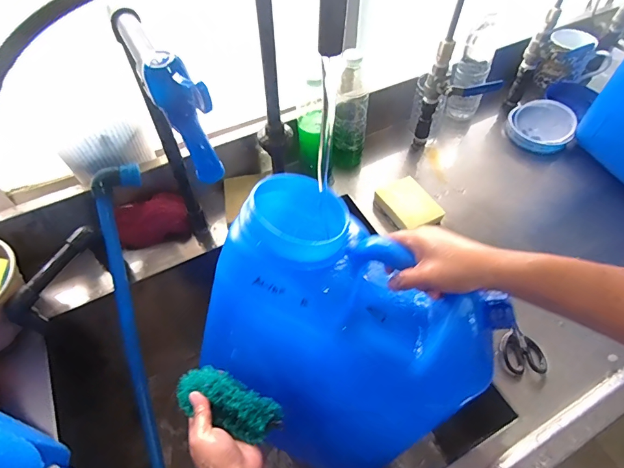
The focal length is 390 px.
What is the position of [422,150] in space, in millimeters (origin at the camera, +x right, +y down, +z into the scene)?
(221, -166, 775)

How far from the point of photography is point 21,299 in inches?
19.13

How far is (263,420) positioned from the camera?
1.382ft

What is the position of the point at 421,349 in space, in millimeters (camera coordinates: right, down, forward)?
(116, 122, 410)

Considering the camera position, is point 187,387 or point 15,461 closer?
point 15,461

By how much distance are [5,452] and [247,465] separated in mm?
210

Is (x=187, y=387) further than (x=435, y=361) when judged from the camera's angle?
Yes

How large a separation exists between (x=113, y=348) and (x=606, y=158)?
37.46 inches

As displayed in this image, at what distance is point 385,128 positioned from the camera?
0.790 metres

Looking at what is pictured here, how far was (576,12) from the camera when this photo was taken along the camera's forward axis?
102.4 cm

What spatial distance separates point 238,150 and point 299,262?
1.181 feet

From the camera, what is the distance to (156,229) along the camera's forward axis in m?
0.621

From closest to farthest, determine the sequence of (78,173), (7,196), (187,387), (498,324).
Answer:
(498,324)
(187,387)
(78,173)
(7,196)

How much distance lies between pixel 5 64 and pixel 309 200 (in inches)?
17.46

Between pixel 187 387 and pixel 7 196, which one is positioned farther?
pixel 7 196

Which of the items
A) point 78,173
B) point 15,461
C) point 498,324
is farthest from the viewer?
point 78,173

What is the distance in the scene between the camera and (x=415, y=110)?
2.511ft

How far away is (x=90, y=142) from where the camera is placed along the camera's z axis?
53.9 centimetres

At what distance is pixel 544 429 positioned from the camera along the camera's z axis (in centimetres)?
47.0

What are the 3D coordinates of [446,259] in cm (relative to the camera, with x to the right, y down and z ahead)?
(12.8, 2.4, 37.1)

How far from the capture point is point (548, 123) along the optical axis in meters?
0.786

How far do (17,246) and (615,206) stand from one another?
96.1 cm

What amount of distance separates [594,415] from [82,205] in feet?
2.456
